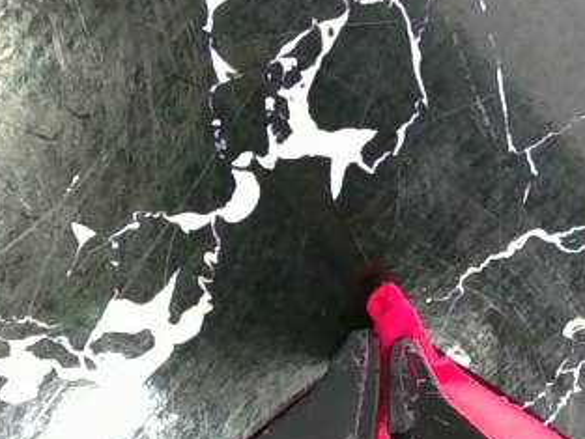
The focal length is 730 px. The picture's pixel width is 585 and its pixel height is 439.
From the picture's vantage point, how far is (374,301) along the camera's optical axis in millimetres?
147

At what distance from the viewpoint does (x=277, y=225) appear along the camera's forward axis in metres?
0.141

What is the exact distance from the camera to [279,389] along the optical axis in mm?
151

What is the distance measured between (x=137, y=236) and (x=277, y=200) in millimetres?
26

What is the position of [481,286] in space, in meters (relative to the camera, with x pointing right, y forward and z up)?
(0.040, 0.151, -0.014)

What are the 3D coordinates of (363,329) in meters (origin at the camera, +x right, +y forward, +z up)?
(0.015, 0.150, -0.023)

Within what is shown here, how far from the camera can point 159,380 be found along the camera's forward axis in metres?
0.147

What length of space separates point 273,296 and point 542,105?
6.6 cm

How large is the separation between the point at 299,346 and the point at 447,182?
4.5 cm

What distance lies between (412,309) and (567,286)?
3.7 centimetres

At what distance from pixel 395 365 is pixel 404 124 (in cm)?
4.6

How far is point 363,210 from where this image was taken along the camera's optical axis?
0.468ft

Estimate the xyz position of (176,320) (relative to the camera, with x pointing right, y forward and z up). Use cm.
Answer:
(-2.2, 14.4, -2.0)

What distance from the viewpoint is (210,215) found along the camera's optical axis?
0.139m

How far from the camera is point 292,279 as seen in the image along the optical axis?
145 mm

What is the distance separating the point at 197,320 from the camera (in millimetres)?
144

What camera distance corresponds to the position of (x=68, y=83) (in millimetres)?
129

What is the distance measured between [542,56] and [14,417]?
12.3 centimetres
